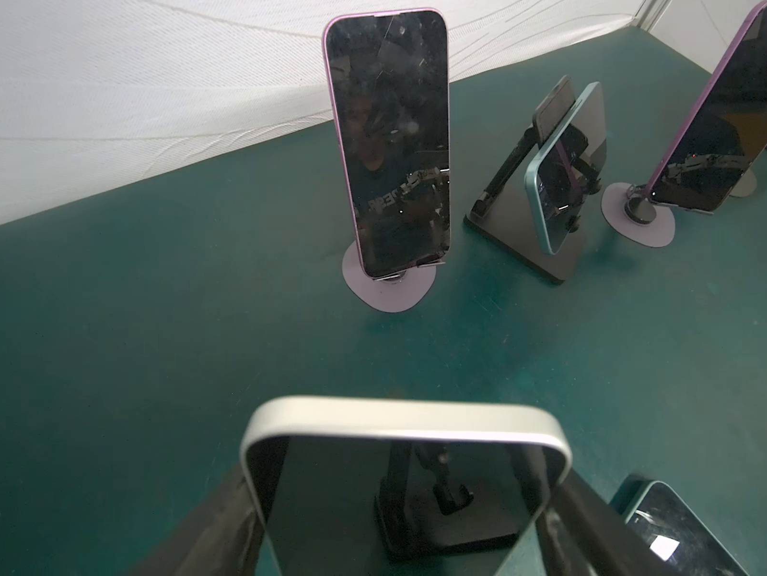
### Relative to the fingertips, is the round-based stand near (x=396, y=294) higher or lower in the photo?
The round-based stand near (x=396, y=294) is higher in the photo.

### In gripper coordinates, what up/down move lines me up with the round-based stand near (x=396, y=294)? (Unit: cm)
You'd move 5.6 cm down.

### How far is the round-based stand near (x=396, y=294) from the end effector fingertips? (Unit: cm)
Around 19.9 cm to the round-based stand near (x=396, y=294).

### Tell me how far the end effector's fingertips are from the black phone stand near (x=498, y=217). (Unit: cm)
Close to 28.5 cm.

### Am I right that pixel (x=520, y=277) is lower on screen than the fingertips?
No.

